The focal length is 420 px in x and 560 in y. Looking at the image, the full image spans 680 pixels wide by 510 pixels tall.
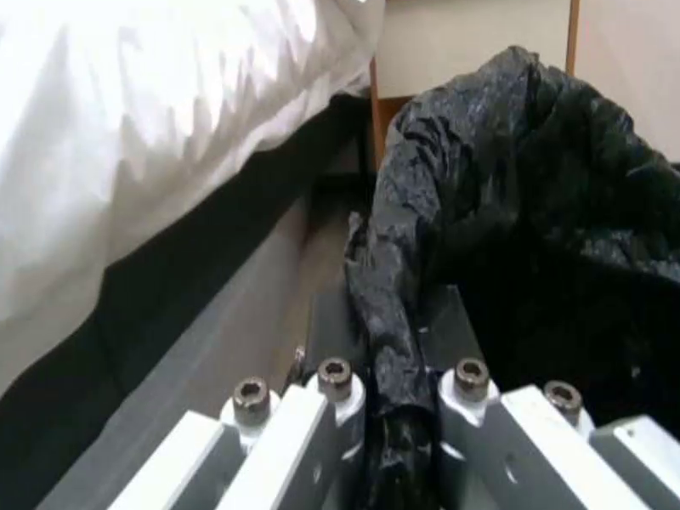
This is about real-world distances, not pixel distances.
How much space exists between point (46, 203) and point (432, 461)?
10.66 inches

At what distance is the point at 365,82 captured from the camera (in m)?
0.902

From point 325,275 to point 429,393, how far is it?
85.0cm

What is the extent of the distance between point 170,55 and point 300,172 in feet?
1.298

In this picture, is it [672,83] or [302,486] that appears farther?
[672,83]

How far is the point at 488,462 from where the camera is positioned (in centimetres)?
8.6

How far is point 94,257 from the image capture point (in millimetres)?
314

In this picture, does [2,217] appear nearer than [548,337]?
No

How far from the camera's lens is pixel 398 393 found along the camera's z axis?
9.4 centimetres

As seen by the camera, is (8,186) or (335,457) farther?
(8,186)

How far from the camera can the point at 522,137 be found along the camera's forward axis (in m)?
0.160

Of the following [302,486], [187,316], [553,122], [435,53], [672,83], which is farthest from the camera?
[672,83]

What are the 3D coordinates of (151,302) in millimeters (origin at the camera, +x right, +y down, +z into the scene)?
(-194, 37, 430)

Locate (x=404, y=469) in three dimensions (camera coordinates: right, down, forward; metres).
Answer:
(0.014, 0.036, 0.091)

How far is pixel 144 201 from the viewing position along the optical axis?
1.140 feet

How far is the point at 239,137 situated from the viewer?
48.2 cm

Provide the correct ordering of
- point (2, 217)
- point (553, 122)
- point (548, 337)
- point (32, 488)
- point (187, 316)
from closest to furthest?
point (553, 122)
point (548, 337)
point (2, 217)
point (32, 488)
point (187, 316)

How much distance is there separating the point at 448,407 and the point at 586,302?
4.90 inches

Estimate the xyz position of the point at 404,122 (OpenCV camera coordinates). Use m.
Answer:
(0.023, -0.035, 0.148)

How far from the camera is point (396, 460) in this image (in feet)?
0.299

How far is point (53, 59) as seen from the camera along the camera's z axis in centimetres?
27.1

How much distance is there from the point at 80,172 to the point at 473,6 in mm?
717

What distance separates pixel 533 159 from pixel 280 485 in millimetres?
142
